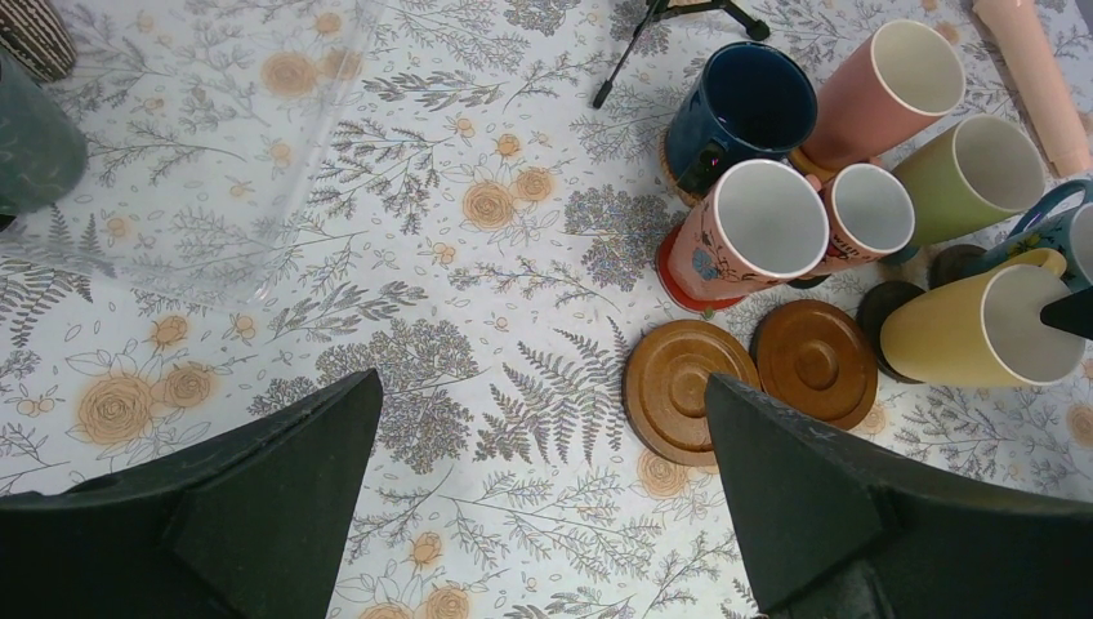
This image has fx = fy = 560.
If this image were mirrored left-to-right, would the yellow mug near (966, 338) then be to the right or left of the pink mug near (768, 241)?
left
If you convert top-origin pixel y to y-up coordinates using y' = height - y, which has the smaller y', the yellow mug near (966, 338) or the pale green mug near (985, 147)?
the yellow mug
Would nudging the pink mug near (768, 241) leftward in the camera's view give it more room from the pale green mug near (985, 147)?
yes
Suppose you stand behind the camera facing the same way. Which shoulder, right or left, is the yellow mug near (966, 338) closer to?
right
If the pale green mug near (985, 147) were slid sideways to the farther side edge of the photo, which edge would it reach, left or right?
left
